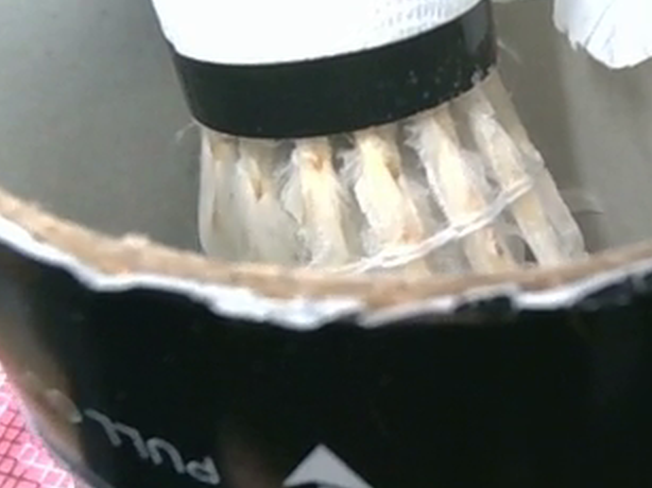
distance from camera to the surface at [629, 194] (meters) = 0.100
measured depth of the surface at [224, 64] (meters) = 0.084
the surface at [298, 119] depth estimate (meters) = 0.086
